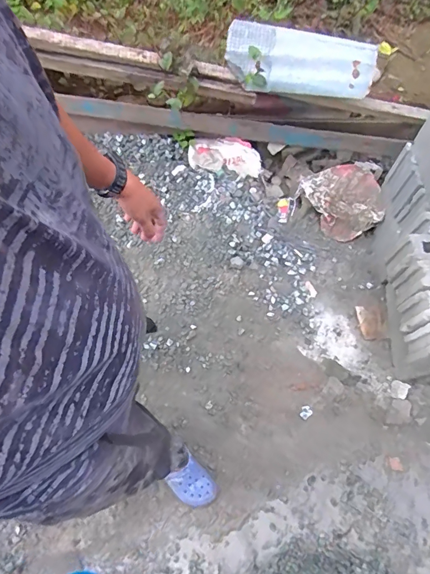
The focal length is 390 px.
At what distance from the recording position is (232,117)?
1591 mm

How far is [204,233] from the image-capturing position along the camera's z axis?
1.579m

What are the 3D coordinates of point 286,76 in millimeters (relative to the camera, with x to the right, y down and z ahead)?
(223, -656, 1232)

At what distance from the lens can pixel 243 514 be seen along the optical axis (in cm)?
125.0

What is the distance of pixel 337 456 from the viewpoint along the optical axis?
1337 millimetres

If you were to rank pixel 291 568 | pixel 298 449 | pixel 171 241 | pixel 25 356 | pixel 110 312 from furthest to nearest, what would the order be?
pixel 171 241, pixel 298 449, pixel 291 568, pixel 110 312, pixel 25 356

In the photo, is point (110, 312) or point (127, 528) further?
point (127, 528)

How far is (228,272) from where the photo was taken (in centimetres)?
155.3

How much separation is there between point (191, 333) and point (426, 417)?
0.878 m

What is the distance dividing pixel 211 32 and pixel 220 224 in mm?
826

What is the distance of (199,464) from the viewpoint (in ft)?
4.103

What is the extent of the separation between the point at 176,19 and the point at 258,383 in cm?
154.6

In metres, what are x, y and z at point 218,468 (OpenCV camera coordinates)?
(0.010, 0.596, 1.297)

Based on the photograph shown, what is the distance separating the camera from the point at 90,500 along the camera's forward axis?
0.567 metres

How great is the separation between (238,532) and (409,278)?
96.0 cm

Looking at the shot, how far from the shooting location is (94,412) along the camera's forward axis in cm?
36.8

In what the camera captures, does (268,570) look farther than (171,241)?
No

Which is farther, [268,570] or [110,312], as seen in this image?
[268,570]

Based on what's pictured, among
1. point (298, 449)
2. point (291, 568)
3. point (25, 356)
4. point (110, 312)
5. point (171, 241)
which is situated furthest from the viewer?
point (171, 241)

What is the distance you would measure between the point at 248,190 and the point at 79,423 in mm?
1415

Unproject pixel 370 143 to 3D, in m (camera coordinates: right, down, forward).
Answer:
(0.648, -0.595, 1.642)

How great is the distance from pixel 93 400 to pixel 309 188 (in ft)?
4.452

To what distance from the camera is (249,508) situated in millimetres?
1257
